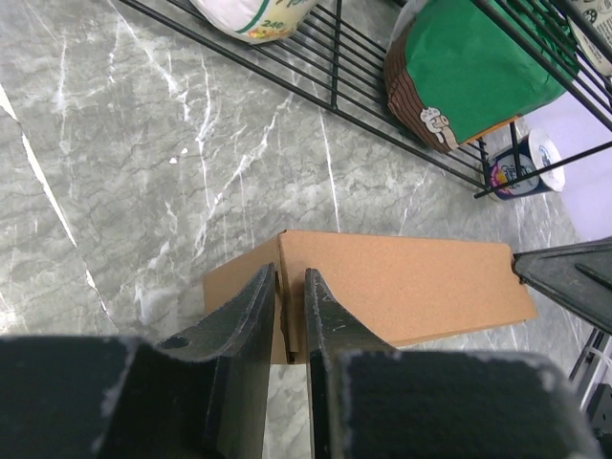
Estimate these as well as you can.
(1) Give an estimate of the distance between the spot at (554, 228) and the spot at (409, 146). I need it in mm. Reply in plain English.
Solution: A string stretched from the spot at (554, 228) to the spot at (409, 146) would measure 305 millimetres.
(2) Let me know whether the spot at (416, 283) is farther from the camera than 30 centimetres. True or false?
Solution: false
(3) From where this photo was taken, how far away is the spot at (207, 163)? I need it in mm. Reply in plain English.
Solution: The z-distance from the camera to the spot at (207, 163) is 244 millimetres.
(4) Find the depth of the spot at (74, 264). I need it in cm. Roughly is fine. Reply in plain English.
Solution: The camera sees the spot at (74, 264) at a depth of 19 centimetres.
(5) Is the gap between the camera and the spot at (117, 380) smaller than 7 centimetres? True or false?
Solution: true
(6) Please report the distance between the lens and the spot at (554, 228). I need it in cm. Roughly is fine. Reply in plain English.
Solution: From the lens, the spot at (554, 228) is about 51 centimetres away.
